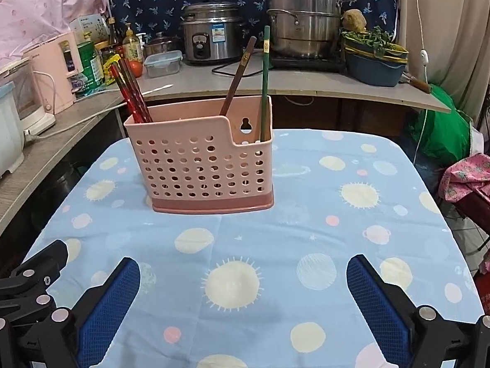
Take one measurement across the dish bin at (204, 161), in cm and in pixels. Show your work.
Real size ~ 16.0 cm
Edges: (196, 100), (206, 214)
Apparent size = sqrt((206 - 196)**2 + (214 - 100)**2) = 114 px
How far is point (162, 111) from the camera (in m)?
0.34
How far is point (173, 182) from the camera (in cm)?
34.1
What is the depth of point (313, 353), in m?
0.21
